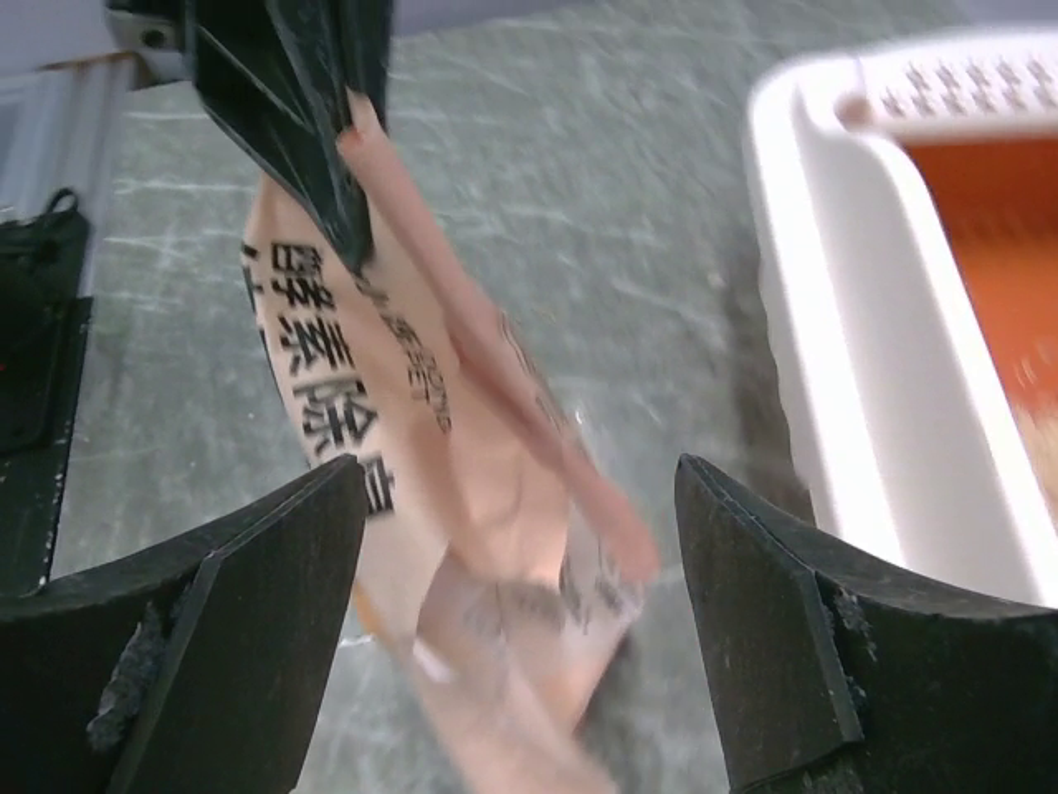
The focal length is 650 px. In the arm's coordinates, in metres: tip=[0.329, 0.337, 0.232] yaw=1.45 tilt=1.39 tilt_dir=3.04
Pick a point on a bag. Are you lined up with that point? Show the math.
Bag: pixel (508, 561)
Spot straight below the gripper: (543, 570)
Error right in the picture ≈ -0.011 m
Error up in the picture ≈ 0.002 m
Picture right, in the arm's axes = (cos(yaw), sin(yaw)) = (cos(1.45), sin(1.45)) = (0.121, 0.993)
Picture up, in the arm's axes = (-sin(yaw), cos(yaw)) = (-0.993, 0.121)
Move = error right * picture right + error up * picture up = -0.011 * (0.121, 0.993) + 0.002 * (-0.993, 0.121) = (-0.003, -0.011) m
Goal = tip + move = (0.329, 0.337) + (-0.003, -0.011) = (0.326, 0.326) m
Distance to move = sqrt((-0.003)^2 + (-0.011)^2) = 0.011 m
Lined up (within 0.02 m)? 0.011 < 0.02, so yes
